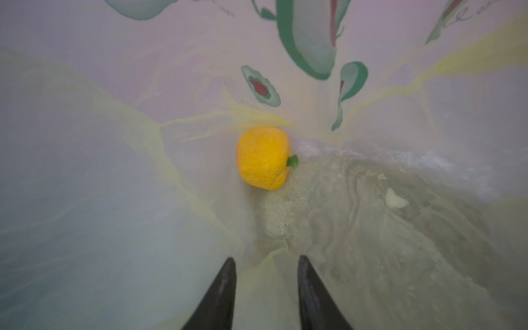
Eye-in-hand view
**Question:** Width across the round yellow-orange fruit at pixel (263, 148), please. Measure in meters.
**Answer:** 0.053

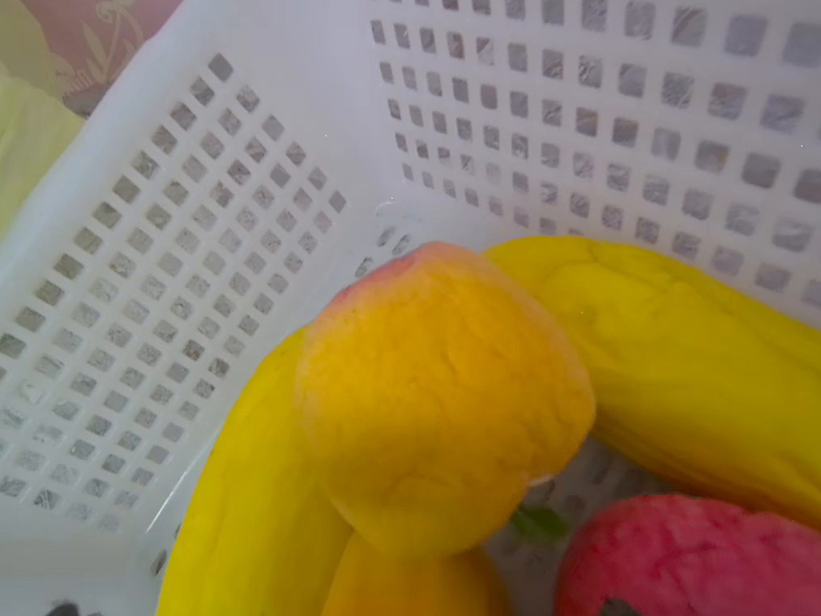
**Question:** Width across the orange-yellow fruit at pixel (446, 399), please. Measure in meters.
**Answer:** 0.061

